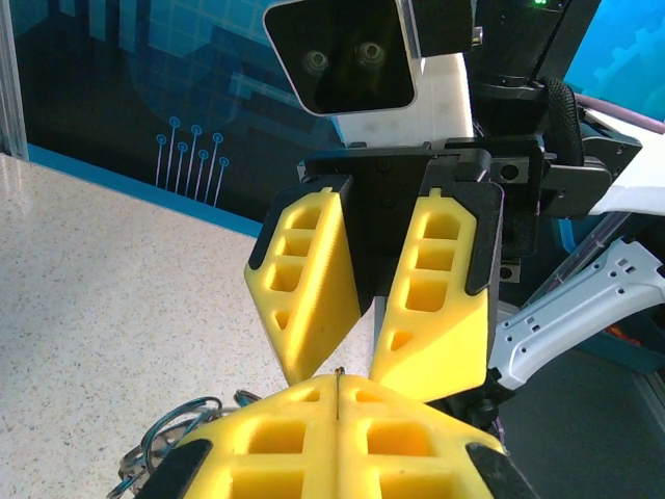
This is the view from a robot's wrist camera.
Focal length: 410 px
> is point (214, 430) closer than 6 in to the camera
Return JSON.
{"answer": true}
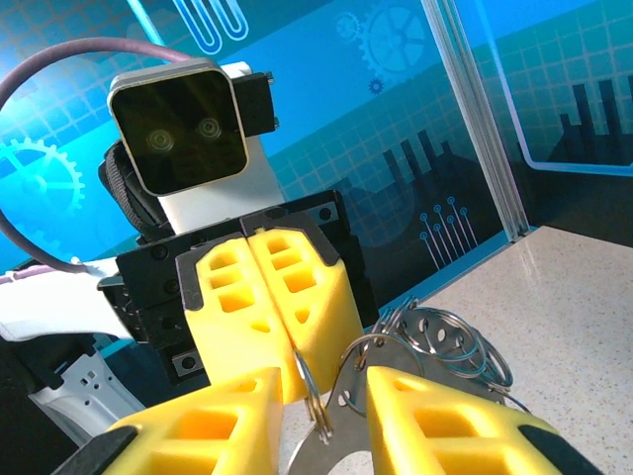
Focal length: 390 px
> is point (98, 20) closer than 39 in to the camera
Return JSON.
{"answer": true}
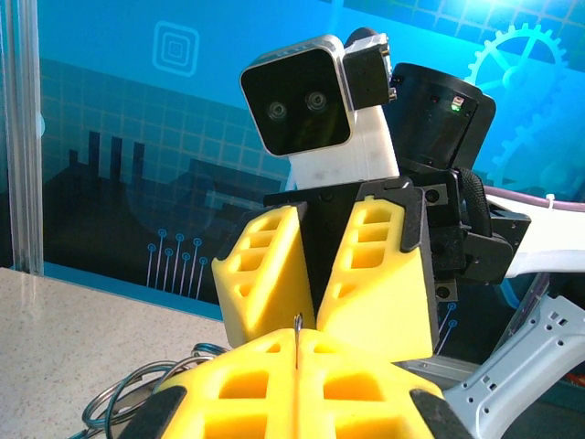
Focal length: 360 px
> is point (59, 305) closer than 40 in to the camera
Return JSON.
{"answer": true}
